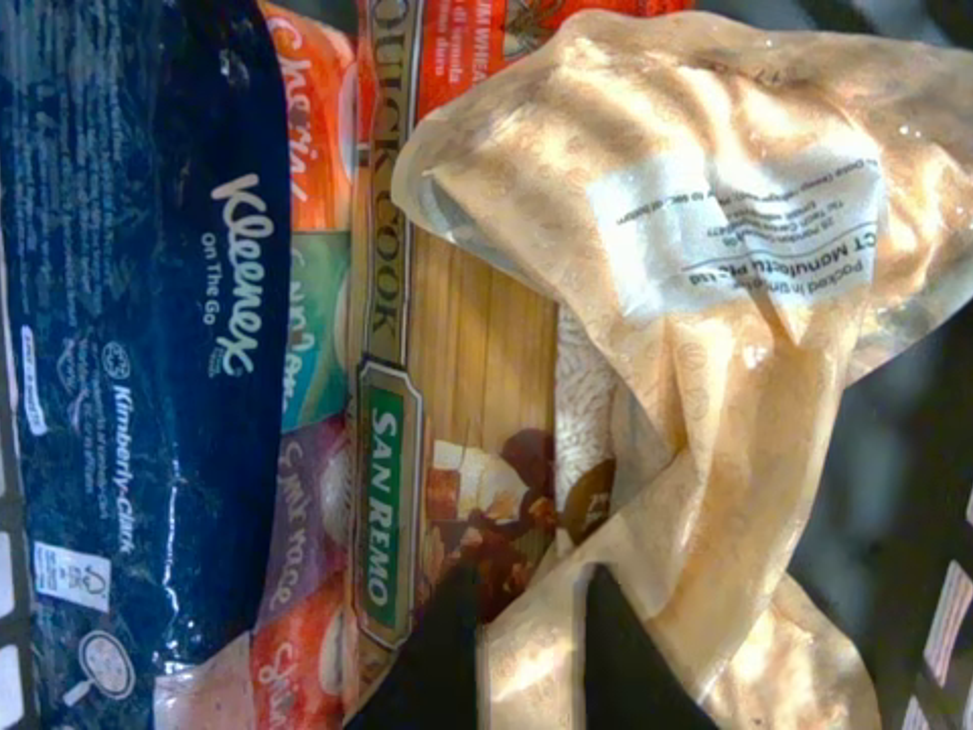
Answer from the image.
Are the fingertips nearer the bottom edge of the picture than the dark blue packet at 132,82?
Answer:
Yep.
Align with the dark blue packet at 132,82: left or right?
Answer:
Left, no doubt.
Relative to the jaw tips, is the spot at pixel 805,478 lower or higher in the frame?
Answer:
In the frame, the spot at pixel 805,478 appears higher than the jaw tips.
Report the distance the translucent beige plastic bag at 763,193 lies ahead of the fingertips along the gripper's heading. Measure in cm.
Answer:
Roughly 6.3 centimetres.
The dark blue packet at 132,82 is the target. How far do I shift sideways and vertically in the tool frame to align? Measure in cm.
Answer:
To center the dark blue packet at 132,82 on the tool axis, the gripper moves 8.4 centimetres left and 6.6 centimetres up.
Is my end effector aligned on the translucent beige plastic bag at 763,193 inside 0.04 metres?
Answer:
nope
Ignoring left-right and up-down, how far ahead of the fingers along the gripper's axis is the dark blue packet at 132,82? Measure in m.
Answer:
It's 0.072 metres.
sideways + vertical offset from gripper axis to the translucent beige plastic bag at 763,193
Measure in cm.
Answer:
The gripper should go 4.2 centimetres right and 4.6 centimetres up.
